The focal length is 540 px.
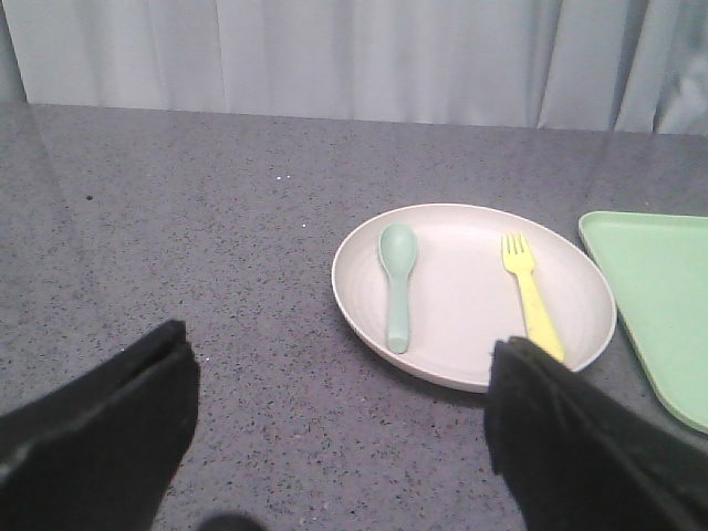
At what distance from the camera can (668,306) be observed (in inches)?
18.09

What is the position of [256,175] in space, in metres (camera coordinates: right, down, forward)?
(-0.115, -0.077, 0.634)

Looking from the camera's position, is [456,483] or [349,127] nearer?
[456,483]

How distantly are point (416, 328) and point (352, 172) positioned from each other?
266 mm

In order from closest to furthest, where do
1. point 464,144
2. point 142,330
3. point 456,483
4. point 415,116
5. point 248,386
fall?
point 456,483 < point 248,386 < point 142,330 < point 464,144 < point 415,116

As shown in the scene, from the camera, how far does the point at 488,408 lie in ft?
0.368

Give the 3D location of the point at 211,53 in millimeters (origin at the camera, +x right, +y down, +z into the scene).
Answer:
(-191, -251, 730)

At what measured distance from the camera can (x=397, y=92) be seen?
2.467 ft

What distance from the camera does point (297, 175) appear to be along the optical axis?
636mm

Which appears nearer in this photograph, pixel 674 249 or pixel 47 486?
pixel 47 486

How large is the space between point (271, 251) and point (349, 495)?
9.84 inches

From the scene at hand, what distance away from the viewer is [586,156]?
696 millimetres

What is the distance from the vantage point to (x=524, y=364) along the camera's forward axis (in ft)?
0.313

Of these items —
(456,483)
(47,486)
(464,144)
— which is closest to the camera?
(47,486)

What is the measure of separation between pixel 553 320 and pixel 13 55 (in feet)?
2.514

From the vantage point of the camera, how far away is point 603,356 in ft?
1.372

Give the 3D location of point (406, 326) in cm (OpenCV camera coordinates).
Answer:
(4.0, 6.6, 41.6)

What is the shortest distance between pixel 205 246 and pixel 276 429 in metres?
0.220

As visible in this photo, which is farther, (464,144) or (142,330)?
(464,144)

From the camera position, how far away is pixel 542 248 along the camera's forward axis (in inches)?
19.61

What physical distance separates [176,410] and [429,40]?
68.8 cm

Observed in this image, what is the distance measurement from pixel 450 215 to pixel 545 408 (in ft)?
1.481

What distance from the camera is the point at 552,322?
43.9cm
